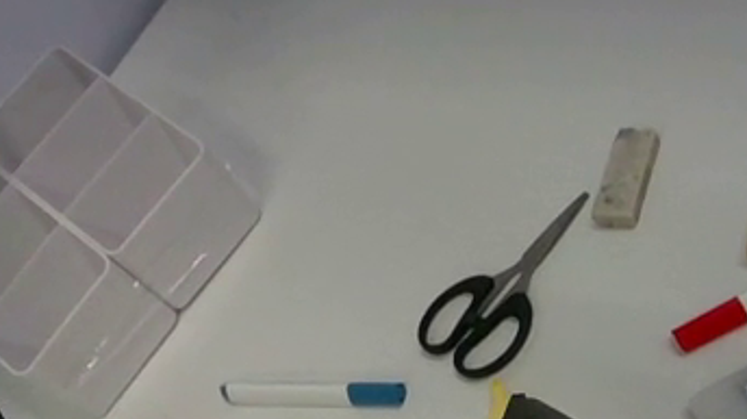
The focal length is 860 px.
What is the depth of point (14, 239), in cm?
58.7
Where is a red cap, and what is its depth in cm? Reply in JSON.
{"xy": [730, 315], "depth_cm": 35.7}
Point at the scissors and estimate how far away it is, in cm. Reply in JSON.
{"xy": [500, 302], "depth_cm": 43.3}
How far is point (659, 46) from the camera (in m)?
0.47
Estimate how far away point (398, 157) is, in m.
0.54
